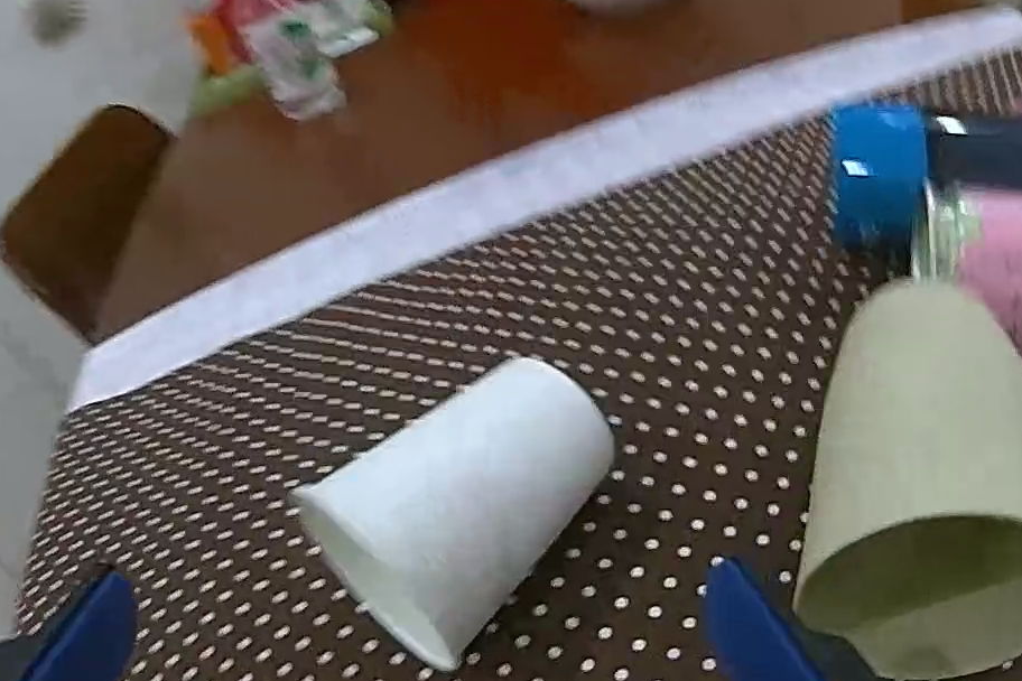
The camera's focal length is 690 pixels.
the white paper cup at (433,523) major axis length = 0.102 metres
